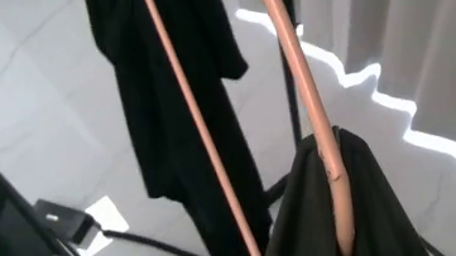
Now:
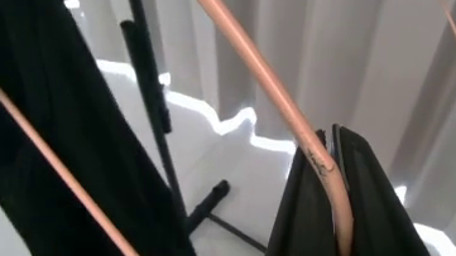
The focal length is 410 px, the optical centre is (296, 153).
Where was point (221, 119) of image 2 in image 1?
[347, 71]
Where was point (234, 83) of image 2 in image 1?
[365, 35]
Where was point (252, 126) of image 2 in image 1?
[375, 82]
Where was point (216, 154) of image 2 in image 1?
[339, 106]
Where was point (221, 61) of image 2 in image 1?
[354, 11]
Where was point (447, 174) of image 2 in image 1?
out of view
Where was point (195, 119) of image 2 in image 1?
[323, 69]
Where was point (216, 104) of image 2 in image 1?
[344, 56]
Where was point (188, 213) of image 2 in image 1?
hidden
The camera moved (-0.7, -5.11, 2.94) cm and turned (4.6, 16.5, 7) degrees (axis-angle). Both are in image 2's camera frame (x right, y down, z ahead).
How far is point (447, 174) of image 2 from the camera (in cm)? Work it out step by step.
Same point in image 1: out of view, so can't triangulate
Estimated depth ≈ 108.4 cm
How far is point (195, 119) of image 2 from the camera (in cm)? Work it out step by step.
Same point in image 1: (323, 69)
Lens distortion: small
Corrected for the turn = (323, 69) rotated by (-4.6, -16.5, -7) degrees = (195, 106)
Shift in y = 106 − 119 = -13 px
Pixels from centre = 106 − 153 = -47 px
Depth = (focal length × move down − pixels from centre × move ahead) / shift = (410 × (-5.11) − (-47) × 2.94) / (-13) = (-2095.1 − (-138.18)) / (-13) = -1956.92 / (-13) = 150.5 cm
